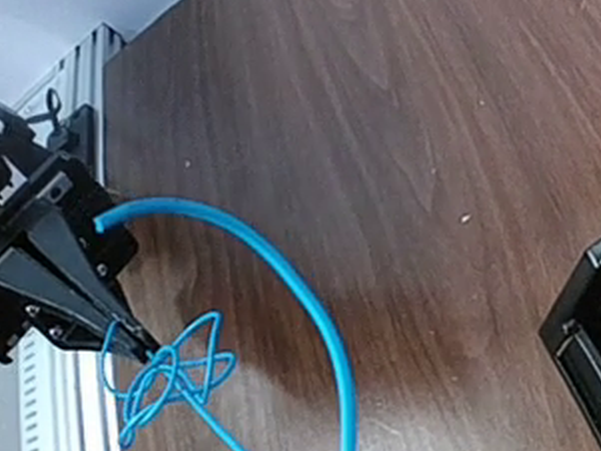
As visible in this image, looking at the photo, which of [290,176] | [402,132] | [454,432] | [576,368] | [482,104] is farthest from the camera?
[290,176]

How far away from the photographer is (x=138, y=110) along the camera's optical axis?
1.958 feet

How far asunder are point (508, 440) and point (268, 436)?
14.6 cm

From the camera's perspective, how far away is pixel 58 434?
0.506 metres

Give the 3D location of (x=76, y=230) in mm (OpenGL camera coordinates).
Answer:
(-101, -4, -297)

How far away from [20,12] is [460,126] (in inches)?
20.56

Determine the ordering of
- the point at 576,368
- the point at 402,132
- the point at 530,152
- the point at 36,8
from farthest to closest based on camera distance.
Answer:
the point at 36,8 > the point at 402,132 > the point at 530,152 > the point at 576,368

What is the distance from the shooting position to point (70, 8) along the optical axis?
2.244 feet

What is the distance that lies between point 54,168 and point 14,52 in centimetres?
48.2

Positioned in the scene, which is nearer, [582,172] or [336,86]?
[582,172]

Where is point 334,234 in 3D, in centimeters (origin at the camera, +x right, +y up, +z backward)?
(2.1, -0.5, -41.4)

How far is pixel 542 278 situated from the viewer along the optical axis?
1.058 feet

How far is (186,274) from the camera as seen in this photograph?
0.482 m

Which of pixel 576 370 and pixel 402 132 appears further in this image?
pixel 402 132

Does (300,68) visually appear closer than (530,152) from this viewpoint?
No

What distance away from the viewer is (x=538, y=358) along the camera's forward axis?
0.311 m

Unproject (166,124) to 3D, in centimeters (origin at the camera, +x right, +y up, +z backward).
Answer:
(-11.4, 8.4, -56.2)

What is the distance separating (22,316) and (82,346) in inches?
1.34

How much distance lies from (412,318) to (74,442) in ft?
0.963

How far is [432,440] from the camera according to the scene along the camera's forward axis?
32.9cm

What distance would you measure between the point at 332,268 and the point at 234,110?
0.560 feet

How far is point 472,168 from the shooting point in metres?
0.369

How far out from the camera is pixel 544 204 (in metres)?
0.335
